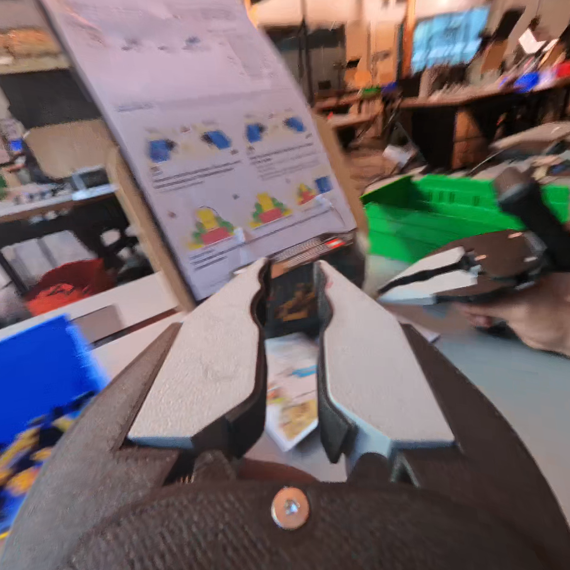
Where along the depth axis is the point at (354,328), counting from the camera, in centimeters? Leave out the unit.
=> 9.2
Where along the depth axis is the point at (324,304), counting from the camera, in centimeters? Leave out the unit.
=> 10.4
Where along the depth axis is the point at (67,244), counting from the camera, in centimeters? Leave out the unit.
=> 290.1
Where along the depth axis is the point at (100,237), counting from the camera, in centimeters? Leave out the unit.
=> 205.1
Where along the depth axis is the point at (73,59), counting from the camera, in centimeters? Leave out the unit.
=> 35.5
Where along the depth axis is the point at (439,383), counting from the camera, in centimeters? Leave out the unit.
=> 7.4
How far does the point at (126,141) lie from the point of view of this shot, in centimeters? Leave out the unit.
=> 35.5
